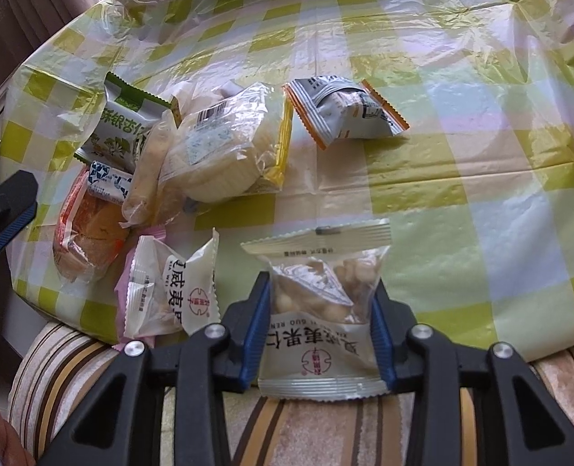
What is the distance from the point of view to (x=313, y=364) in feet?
0.35

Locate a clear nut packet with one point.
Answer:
(323, 289)

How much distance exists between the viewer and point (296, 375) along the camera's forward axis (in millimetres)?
106

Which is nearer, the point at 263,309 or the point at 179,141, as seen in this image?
the point at 263,309

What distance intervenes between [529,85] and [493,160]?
4.34 inches

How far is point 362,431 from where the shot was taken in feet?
0.29

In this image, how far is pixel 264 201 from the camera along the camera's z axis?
169 millimetres

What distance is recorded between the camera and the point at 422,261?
0.414ft

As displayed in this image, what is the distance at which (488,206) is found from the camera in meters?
0.12

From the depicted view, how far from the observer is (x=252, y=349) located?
81mm

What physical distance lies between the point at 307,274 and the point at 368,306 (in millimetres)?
27

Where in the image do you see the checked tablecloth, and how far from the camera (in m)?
(473, 180), 0.133 m

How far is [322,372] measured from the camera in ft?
0.34

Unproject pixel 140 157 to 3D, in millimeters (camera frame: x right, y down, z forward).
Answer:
(-99, -47, 162)

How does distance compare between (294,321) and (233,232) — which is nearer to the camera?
(294,321)

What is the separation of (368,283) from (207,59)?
1.090 feet

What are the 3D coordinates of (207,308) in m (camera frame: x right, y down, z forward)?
(-0.037, 0.035, 0.122)

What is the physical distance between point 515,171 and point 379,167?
0.09 m
